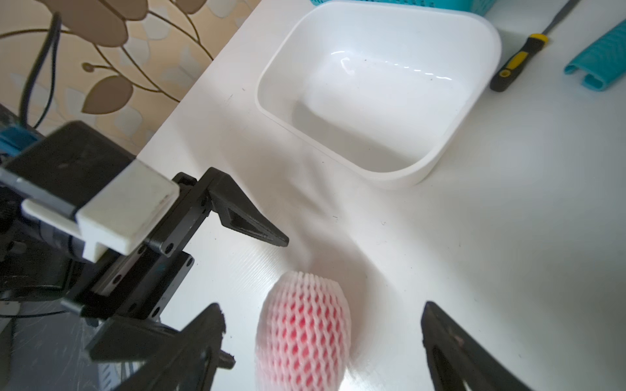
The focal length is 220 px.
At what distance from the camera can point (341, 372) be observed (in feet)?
0.535

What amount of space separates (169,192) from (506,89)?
0.963ft

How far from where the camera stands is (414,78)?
253mm

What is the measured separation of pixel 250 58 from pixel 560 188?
48.0cm

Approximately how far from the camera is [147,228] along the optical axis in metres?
0.101

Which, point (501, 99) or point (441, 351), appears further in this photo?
point (501, 99)

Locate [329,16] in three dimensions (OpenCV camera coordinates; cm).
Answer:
(1.4, -20.5, 27.5)

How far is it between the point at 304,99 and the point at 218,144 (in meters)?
0.177

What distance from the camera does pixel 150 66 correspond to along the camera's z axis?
510 millimetres

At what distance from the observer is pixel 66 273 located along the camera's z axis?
13.6cm

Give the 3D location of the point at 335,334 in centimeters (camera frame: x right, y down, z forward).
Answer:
(1.3, 9.9, 16.3)

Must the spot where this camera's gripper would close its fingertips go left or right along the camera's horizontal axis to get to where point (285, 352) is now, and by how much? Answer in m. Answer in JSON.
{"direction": "left", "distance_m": 0.024}

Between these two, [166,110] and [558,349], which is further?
[166,110]

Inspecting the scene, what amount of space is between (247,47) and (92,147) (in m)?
0.437

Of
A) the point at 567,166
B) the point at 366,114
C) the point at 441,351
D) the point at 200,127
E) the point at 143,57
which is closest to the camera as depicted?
the point at 441,351

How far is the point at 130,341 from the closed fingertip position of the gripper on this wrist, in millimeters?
129

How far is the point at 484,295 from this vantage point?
0.578 ft

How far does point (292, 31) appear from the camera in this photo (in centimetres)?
28.6

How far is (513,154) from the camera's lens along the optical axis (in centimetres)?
19.6

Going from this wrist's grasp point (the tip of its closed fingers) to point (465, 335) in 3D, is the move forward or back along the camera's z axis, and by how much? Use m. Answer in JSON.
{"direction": "back", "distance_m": 0.019}

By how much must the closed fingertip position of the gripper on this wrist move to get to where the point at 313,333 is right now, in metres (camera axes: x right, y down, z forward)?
(-0.004, 0.045, 0.063)

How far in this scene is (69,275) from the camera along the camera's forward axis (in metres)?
0.137

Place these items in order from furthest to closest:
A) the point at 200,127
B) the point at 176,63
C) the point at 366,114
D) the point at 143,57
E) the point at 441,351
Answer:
1. the point at 176,63
2. the point at 143,57
3. the point at 200,127
4. the point at 366,114
5. the point at 441,351

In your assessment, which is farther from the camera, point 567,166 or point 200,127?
point 200,127

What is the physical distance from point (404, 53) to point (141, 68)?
0.575 meters

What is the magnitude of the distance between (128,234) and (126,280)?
0.301 feet

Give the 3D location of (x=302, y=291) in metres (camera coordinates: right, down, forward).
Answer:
(-0.012, 0.073, 0.173)
